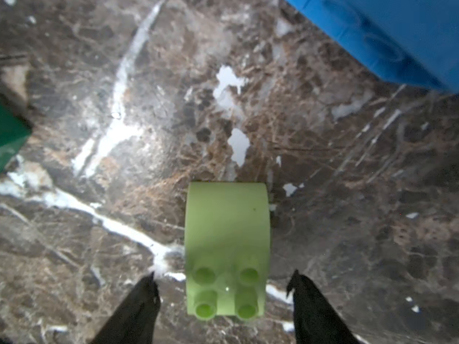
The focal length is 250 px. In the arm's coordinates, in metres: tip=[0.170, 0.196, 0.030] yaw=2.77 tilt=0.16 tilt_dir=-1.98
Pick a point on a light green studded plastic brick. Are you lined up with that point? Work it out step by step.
Light green studded plastic brick: pixel (226, 207)
Spot straight below the gripper: (223, 285)
Error right in the picture ≈ 0.001 m
Error up in the picture ≈ 0.028 m
Picture right, in the arm's axes = (cos(yaw), sin(yaw)) = (cos(2.77), sin(2.77)) = (-0.932, 0.363)
Picture up, in the arm's axes = (-sin(yaw), cos(yaw)) = (-0.363, -0.932)
Move = error right · picture right + error up · picture up = 0.001 · (-0.932, 0.363) + 0.028 · (-0.363, -0.932) = (-0.011, -0.026) m
Target = tip + move = (0.170, 0.196) + (-0.011, -0.026) = (0.159, 0.170) m
Length of the move = √((-0.011)² + (-0.026)²) = 0.028 m
Lined up (within 0.02 m)? 0.028 ≥ 0.02, so no
